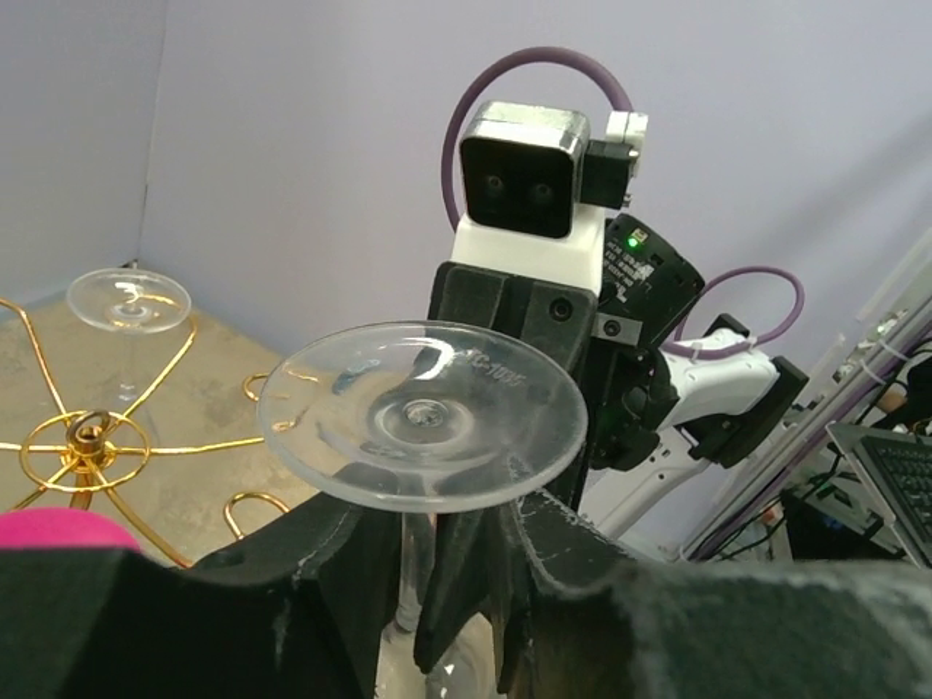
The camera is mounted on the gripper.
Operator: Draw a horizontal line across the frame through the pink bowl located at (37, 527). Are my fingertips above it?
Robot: Yes.
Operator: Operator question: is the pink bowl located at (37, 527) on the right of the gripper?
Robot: no
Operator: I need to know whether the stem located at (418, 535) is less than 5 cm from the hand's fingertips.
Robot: yes
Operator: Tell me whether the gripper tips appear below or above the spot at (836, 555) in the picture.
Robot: Above.
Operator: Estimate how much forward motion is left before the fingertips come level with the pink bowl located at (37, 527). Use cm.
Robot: Approximately 2.3 cm.
